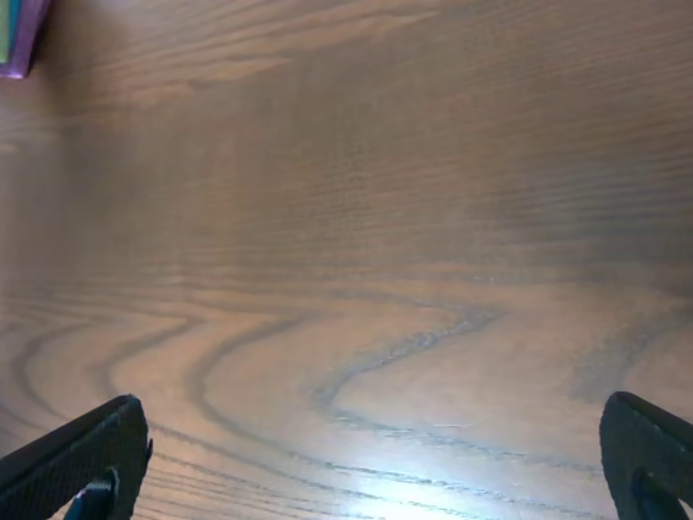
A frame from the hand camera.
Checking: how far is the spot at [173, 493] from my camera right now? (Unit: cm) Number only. 30
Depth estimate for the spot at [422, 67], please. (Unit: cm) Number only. 27
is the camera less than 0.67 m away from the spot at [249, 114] Yes.
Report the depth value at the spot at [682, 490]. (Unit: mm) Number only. 69
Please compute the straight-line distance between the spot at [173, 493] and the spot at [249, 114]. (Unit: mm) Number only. 253
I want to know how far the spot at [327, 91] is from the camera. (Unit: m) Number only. 0.30
